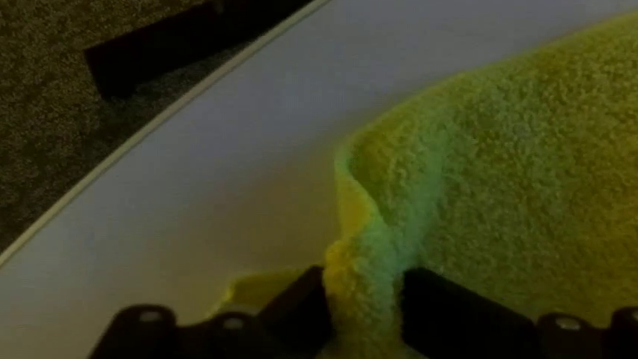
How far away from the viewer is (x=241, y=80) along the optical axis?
160 millimetres

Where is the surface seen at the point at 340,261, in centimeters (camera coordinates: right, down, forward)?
(0.5, 2.1, 14.2)

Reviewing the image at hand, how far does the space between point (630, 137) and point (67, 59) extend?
892 millimetres

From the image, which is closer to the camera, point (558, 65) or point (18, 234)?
point (558, 65)

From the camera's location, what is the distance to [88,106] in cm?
88.8

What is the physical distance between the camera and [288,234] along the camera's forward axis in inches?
6.43

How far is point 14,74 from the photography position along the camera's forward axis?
0.873 meters

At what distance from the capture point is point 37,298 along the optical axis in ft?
0.519

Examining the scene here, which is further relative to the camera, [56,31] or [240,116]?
[56,31]

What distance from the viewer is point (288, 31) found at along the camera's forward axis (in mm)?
160

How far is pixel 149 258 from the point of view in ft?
0.527

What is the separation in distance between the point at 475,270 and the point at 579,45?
2.66 inches

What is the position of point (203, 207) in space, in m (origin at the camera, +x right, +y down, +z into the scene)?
(-0.035, 0.008, 0.161)

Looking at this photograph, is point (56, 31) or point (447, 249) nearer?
point (447, 249)

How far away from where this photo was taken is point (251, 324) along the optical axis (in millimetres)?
116

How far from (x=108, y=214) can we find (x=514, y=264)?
0.118 metres

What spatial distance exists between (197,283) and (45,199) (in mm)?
848

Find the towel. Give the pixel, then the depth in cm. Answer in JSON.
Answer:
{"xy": [569, 166], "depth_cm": 16.0}
